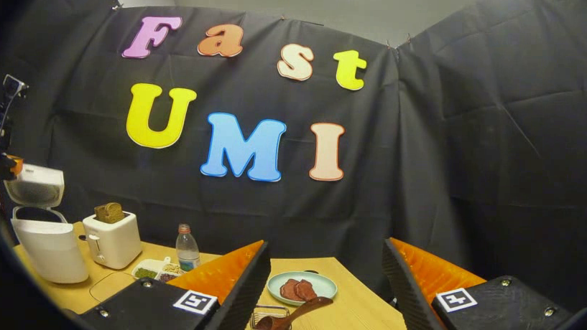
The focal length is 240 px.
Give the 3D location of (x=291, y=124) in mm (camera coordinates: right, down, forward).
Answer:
(-12, -214, 1071)

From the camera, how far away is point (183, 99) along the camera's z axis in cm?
93.7

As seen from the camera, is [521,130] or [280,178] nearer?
[521,130]

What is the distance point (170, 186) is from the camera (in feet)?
3.012

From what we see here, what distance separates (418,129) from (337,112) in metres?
0.434

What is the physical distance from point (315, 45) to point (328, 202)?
0.969m

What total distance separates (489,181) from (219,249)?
1.149m

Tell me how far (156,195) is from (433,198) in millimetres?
1228

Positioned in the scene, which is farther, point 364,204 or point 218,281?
point 364,204

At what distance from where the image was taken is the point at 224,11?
986 mm

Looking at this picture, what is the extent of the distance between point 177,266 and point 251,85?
3.045ft

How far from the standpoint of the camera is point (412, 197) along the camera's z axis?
964 millimetres

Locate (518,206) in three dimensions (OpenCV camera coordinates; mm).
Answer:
(733, 187, 482)

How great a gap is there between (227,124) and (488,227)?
3.859 ft

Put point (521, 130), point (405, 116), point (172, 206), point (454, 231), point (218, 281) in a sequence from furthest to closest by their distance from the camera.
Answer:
point (405, 116), point (172, 206), point (454, 231), point (521, 130), point (218, 281)

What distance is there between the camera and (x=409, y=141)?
3.498 ft

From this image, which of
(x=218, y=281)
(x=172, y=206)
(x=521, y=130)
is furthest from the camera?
(x=172, y=206)

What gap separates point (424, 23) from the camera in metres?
1.558

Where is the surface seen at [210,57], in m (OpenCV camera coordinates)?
(-0.427, -0.578, 0.971)

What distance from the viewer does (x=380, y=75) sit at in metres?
1.213

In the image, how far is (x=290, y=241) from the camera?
3.305 ft

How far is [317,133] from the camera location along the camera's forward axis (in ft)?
3.587

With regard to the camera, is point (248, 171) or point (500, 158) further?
point (248, 171)
